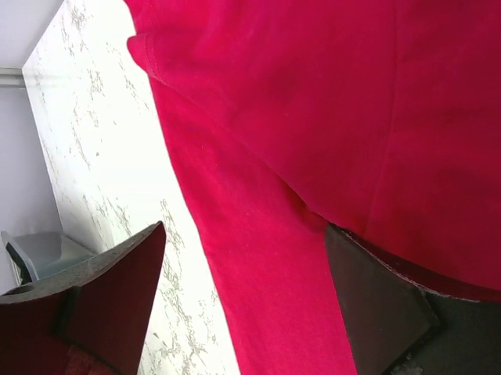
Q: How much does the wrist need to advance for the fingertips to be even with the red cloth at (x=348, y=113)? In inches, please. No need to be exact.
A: 1 in.
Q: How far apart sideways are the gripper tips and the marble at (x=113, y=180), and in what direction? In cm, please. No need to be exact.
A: 15 cm to the left.
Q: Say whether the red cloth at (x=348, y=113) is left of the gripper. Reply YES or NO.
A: NO.
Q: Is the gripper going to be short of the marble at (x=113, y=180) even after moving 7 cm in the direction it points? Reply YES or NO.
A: YES.
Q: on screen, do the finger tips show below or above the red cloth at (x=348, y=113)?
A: Below.
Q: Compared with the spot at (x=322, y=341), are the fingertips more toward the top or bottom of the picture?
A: Top.
